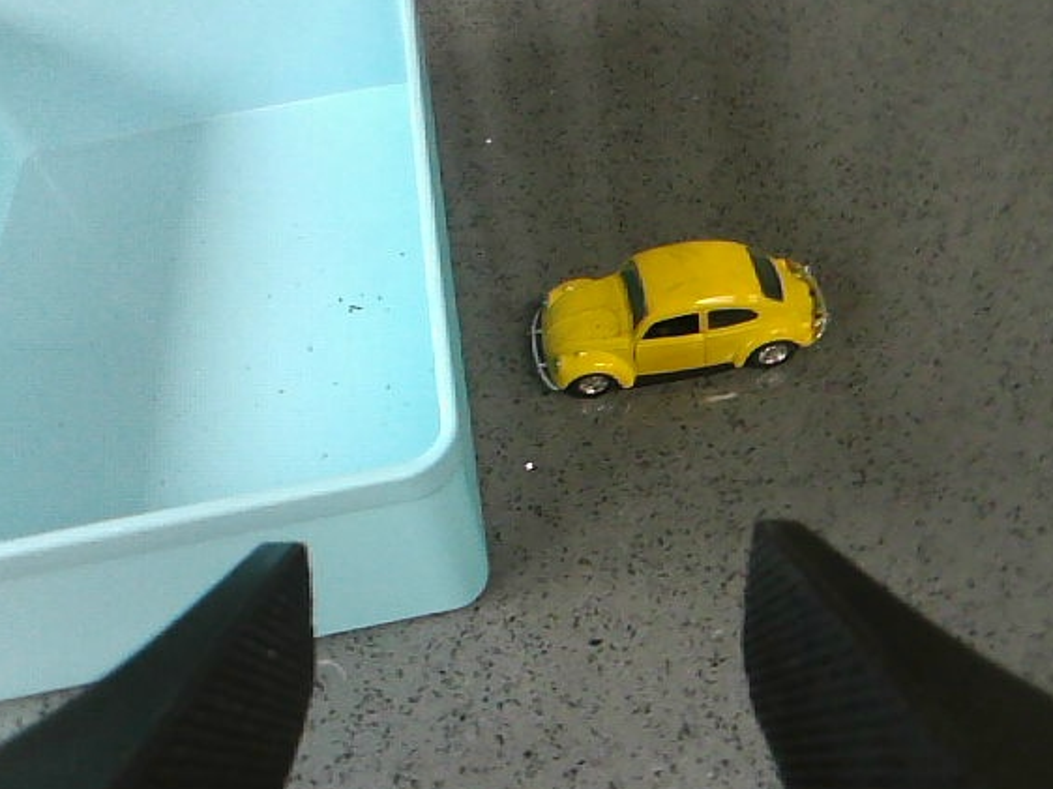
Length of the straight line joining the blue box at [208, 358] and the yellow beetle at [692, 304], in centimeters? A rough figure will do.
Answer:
Roughly 20 cm in a straight line.
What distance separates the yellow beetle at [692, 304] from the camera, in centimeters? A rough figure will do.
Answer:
33 cm or so.
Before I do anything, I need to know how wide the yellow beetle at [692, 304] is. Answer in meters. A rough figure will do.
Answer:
0.05 m
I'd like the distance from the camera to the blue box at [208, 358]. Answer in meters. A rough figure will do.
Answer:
Estimated at 0.39 m.
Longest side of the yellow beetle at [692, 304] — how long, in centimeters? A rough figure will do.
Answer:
That's around 11 cm.
